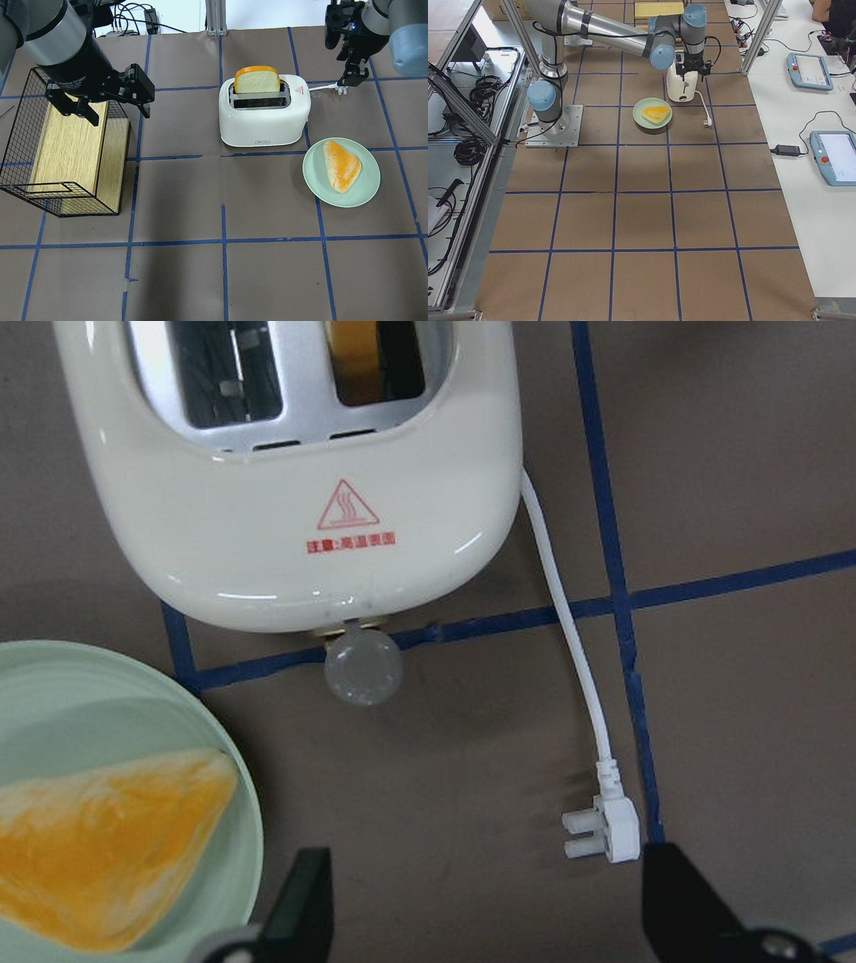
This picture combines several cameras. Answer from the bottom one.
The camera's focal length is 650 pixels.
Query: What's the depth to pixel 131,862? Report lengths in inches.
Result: It's roughly 11.6 inches from the lens.
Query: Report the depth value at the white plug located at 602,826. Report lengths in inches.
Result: Depth: 13.9 inches.
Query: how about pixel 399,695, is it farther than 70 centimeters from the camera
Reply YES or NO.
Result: NO
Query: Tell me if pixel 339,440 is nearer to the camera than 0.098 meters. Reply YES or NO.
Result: NO
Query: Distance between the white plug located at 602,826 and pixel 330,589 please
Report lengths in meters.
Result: It comes to 0.238 meters.
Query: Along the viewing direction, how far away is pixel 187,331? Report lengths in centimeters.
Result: That's 19.3 centimeters.
